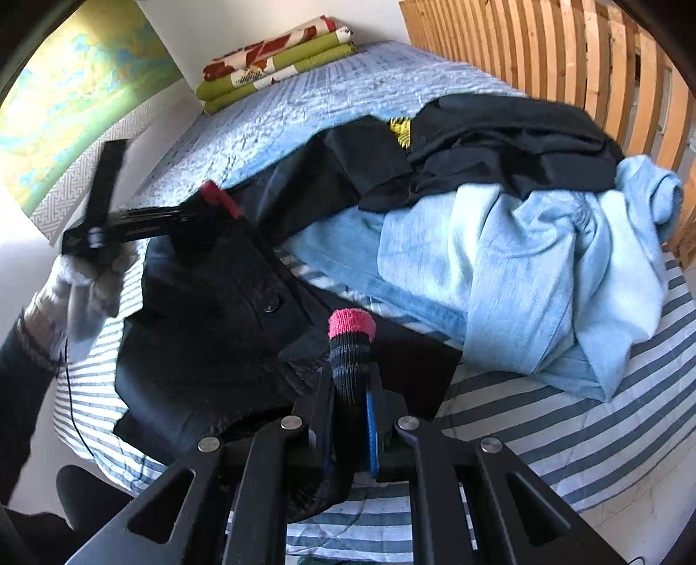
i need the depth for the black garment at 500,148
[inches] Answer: 6.5 inches
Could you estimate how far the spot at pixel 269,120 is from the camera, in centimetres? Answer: 56.6 centimetres
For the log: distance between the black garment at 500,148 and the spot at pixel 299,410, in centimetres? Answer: 22.6 centimetres
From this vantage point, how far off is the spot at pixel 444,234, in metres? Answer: 0.194 metres
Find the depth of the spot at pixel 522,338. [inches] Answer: 5.5 inches
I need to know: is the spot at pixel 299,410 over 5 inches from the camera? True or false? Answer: false
